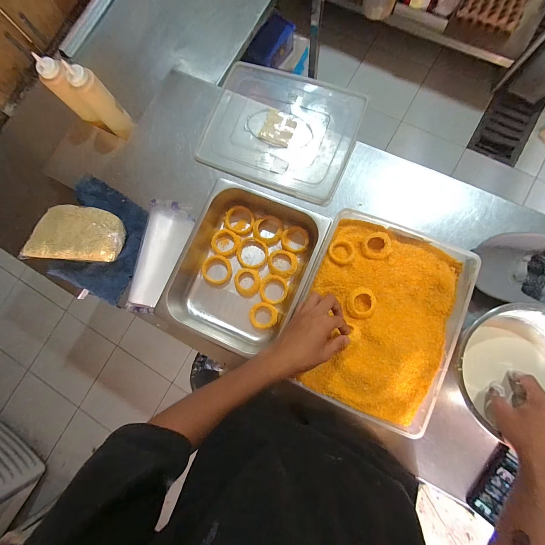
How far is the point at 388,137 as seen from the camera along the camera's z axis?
4.925 ft

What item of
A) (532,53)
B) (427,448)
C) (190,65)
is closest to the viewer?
(427,448)

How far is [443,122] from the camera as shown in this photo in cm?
150.0

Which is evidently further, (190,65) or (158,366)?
(158,366)

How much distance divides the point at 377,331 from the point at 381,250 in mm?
158

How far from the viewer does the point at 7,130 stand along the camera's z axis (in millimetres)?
815

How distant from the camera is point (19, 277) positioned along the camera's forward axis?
5.282 feet

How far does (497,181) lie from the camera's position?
55.74 inches

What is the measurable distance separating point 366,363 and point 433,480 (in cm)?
26.7

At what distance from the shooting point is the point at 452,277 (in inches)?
19.73

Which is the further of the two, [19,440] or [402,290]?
[19,440]

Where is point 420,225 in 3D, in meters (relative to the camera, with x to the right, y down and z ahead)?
(0.333, -0.106, 0.566)

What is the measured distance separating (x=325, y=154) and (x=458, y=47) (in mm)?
1563

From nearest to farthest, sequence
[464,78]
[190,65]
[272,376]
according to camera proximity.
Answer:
[272,376], [190,65], [464,78]

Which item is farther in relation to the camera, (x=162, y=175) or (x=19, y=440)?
(x=19, y=440)

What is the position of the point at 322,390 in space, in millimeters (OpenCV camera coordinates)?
(91, 217, 463)

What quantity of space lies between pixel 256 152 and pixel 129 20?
769 millimetres

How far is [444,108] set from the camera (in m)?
1.50

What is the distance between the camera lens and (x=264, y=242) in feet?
1.88

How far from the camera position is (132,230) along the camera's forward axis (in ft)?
1.99

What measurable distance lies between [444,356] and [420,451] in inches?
7.93

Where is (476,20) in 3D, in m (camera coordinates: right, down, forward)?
(1.073, -1.328, 1.327)

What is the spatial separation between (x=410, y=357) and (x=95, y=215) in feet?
2.36
